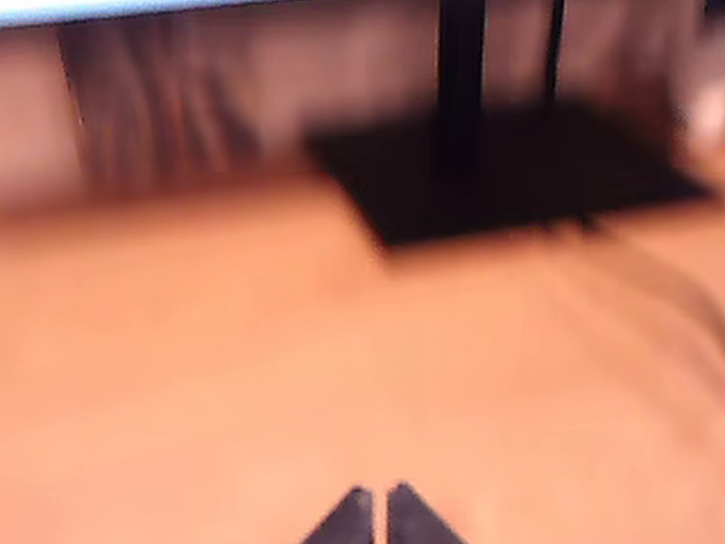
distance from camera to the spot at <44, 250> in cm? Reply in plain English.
48.1 centimetres.

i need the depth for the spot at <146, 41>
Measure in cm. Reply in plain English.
53.6 centimetres or so.

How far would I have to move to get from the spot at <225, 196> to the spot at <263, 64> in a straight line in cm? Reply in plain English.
Close to 9.4 centimetres.

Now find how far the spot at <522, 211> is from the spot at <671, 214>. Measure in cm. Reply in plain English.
That's roughly 7.2 centimetres.

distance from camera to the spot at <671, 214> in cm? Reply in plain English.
About 50.0 centimetres from the camera.

